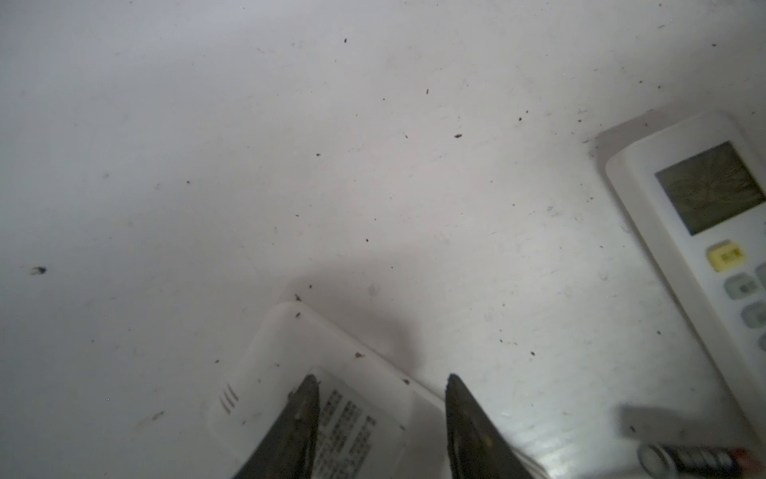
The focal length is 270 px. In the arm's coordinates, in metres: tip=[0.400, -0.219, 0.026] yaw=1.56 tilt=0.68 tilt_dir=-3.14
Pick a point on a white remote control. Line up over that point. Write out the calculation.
White remote control: pixel (269, 373)
Spot straight below the gripper: (378, 385)
Error right in the image ≈ -0.040 m
Error up in the image ≈ 0.004 m
Image right, in the arm's axes = (cos(yaw), sin(yaw)) = (cos(1.56), sin(1.56)) = (0.011, 1.000)
Image up, in the arm's axes = (-sin(yaw), cos(yaw)) = (-1.000, 0.011)
Move = error right · image right + error up · image up = -0.040 · (0.011, 1.000) + 0.004 · (-1.000, 0.011) = (-0.004, -0.040) m
Goal = tip + move = (0.400, -0.219) + (-0.004, -0.040) = (0.396, -0.259) m
Length of the move = √((-0.004)² + (-0.040)²) = 0.040 m
Lined up before the move (within 0.02 m)? 0.040 ≥ 0.02, so no
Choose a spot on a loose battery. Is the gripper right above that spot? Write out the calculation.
Loose battery: pixel (688, 458)
Spot straight below the gripper: (378, 385)
Error right in the image ≈ 0.123 m
Error up in the image ≈ -0.030 m
Image right, in the arm's axes = (cos(yaw), sin(yaw)) = (cos(1.56), sin(1.56)) = (0.011, 1.000)
Image up, in the arm's axes = (-sin(yaw), cos(yaw)) = (-1.000, 0.011)
Move = error right · image right + error up · image up = 0.123 · (0.011, 1.000) + (-0.030) · (-1.000, 0.011) = (0.031, 0.123) m
Goal = tip + move = (0.400, -0.219) + (0.031, 0.123) = (0.431, -0.096) m
Length of the move = √(0.031² + 0.123²) = 0.127 m
Lined up (within 0.02 m)? 0.127 ≥ 0.02, so no
